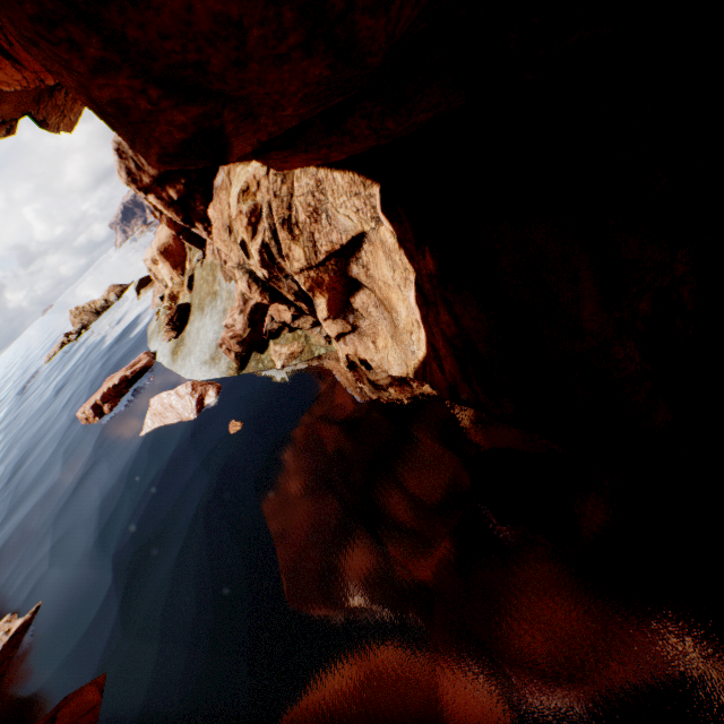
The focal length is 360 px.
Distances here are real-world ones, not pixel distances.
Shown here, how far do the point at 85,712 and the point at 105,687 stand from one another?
0.38m

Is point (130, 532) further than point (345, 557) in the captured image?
Yes

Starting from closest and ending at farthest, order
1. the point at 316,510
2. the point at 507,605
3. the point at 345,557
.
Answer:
the point at 507,605
the point at 345,557
the point at 316,510

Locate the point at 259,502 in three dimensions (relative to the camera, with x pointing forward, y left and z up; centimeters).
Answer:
(713, 202, -277)

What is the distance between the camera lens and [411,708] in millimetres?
3799

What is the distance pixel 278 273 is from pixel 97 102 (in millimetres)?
4439

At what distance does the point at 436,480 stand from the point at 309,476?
2583 millimetres

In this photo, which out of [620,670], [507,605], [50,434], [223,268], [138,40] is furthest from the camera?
[50,434]

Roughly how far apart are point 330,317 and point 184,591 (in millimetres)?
5919

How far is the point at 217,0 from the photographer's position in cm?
197

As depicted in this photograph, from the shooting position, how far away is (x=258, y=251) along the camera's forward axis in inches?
269

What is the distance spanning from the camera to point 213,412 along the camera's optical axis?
35.2ft

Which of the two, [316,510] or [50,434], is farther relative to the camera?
[50,434]

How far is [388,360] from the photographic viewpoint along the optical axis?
7090 millimetres

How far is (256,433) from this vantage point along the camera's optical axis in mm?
8680

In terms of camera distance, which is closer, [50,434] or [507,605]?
[507,605]

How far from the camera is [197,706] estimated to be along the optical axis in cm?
526

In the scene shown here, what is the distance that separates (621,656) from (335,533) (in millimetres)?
3677

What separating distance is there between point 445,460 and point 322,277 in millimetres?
3822

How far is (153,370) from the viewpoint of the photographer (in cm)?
1716

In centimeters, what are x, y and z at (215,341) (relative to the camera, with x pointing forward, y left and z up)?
(1266, 512, 73)

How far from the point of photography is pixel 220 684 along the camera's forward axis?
525cm

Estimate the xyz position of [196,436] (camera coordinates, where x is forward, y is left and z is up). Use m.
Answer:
(10.44, 4.78, -2.14)
